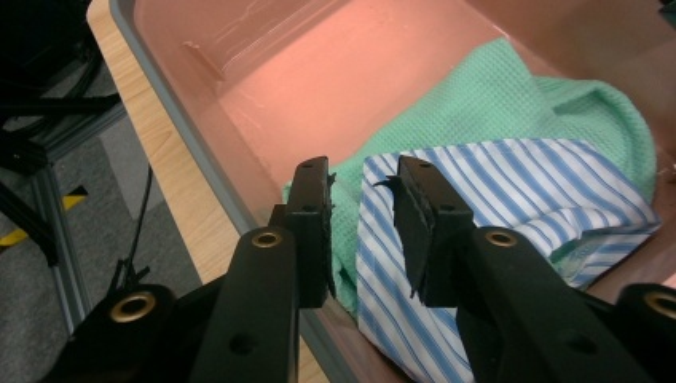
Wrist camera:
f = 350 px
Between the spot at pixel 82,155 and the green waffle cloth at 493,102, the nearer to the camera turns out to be the green waffle cloth at 493,102.
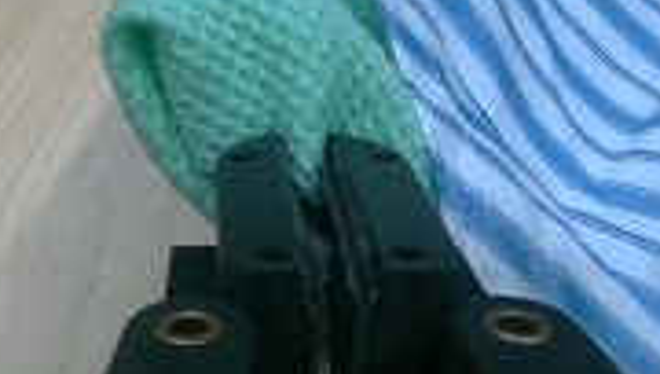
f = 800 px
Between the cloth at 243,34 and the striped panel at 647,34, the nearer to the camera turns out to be the cloth.
